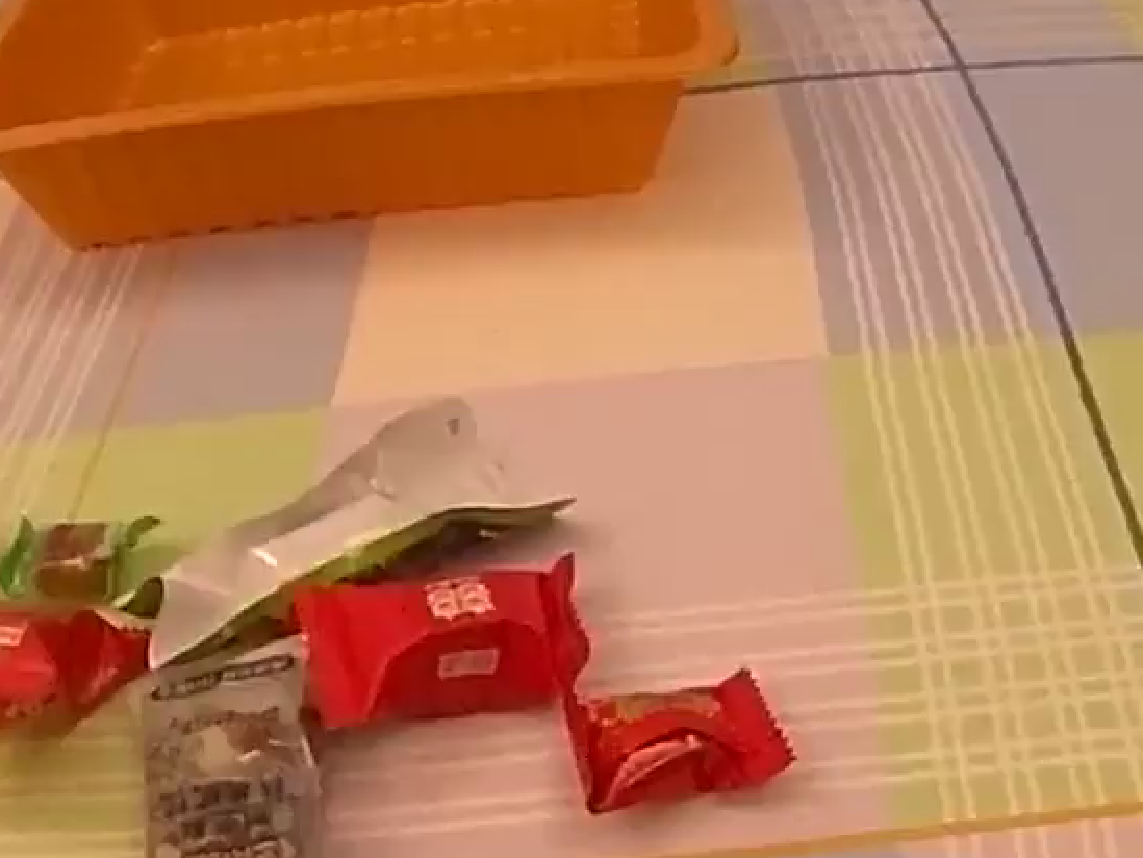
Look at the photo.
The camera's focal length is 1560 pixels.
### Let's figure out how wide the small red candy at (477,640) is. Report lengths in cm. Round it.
~3 cm.

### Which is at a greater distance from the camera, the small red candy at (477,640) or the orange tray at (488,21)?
The orange tray.

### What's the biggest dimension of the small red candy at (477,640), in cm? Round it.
~6 cm.

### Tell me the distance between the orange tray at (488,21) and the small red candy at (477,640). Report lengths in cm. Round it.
~37 cm.

